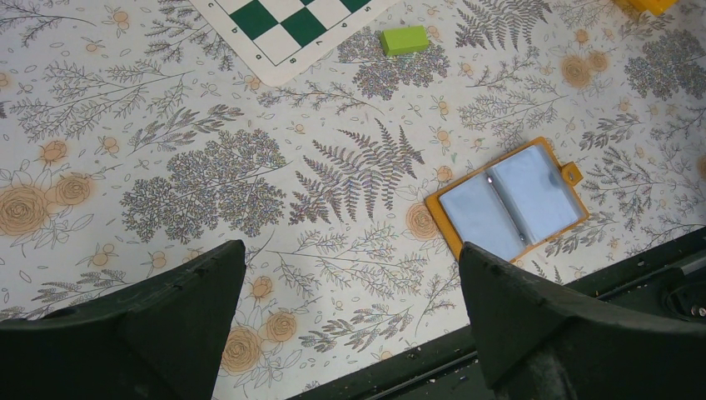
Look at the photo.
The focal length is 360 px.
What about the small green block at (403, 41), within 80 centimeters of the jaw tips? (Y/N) Y
